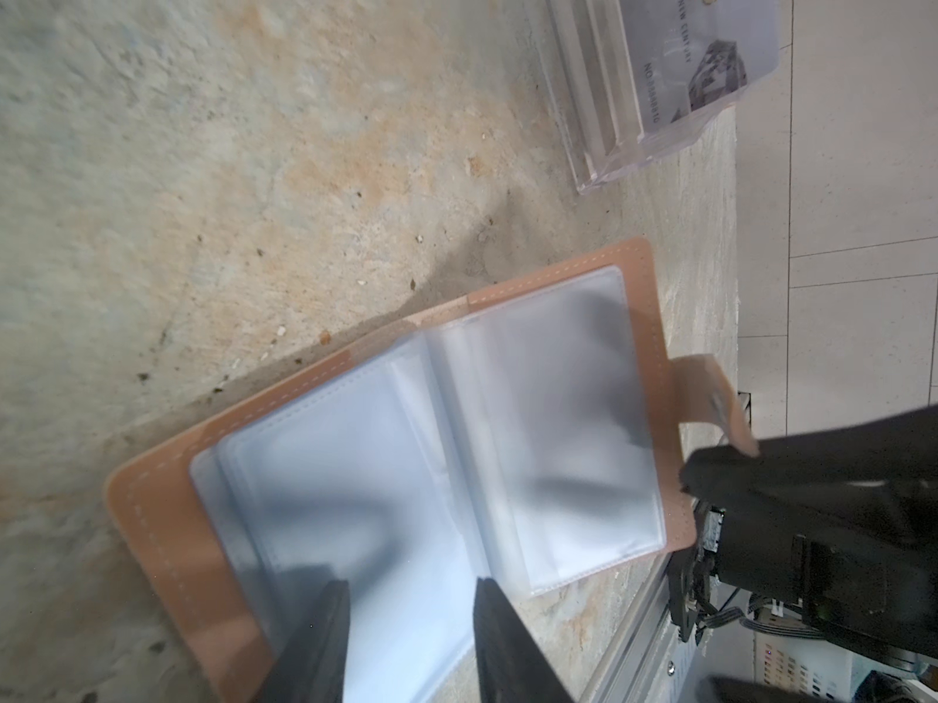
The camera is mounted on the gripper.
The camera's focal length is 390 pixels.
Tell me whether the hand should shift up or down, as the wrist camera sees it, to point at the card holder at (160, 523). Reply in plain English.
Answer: Should be up.
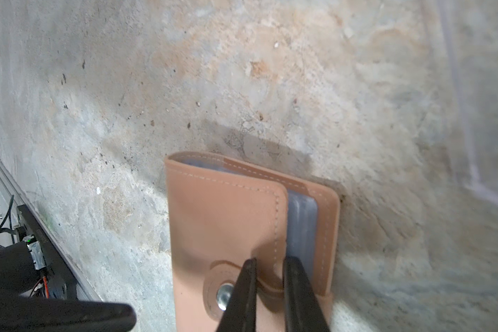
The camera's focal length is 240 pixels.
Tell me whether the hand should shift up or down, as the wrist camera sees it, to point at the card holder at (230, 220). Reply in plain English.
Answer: Should be up.
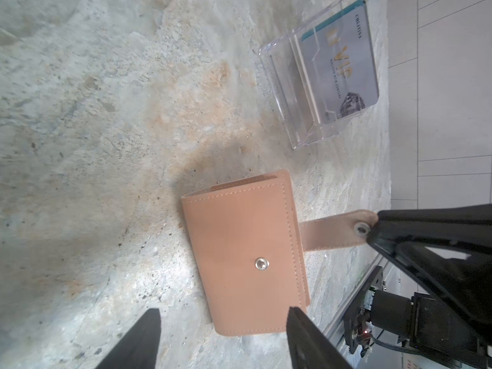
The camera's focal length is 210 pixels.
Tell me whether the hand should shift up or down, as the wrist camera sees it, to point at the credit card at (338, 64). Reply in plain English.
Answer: Should be up.
